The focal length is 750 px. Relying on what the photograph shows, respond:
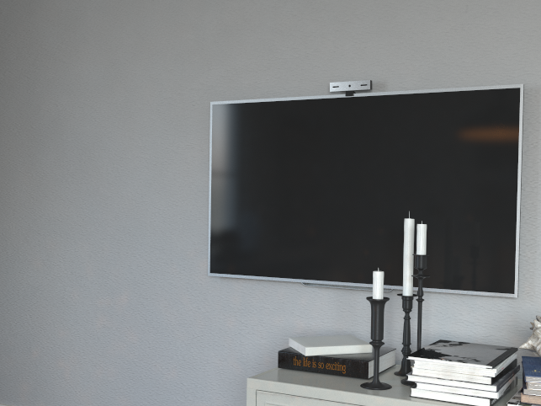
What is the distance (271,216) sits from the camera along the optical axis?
2500 mm

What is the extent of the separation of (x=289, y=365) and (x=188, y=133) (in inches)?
39.8

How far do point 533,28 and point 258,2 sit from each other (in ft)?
3.05

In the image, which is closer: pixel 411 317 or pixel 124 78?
pixel 411 317

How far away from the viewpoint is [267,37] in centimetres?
256

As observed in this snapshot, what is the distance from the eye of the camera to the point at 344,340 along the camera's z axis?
214 centimetres

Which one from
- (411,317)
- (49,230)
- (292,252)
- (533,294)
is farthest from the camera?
(49,230)

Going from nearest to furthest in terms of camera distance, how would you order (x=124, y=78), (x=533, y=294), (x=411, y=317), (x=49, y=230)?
(x=533, y=294), (x=411, y=317), (x=124, y=78), (x=49, y=230)

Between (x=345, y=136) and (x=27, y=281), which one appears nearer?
(x=345, y=136)

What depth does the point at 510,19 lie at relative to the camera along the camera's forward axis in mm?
2160

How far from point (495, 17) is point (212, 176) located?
1.06 metres

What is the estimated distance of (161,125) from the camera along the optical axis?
278 cm

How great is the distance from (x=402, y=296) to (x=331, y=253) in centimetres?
39

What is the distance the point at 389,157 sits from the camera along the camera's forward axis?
7.53ft

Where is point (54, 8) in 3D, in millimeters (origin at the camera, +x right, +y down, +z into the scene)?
(-861, -775, 3041)

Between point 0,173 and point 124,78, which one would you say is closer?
point 124,78

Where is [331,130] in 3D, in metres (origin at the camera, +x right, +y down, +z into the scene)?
(0.20, -0.23, 2.39)

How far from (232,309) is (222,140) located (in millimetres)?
591

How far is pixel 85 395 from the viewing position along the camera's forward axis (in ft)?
9.68

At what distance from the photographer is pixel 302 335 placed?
2.48 m

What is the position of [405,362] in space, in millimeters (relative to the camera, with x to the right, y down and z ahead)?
(373, 441, 2039)

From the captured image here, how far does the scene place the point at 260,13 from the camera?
2573 mm

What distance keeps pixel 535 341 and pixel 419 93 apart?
85 centimetres
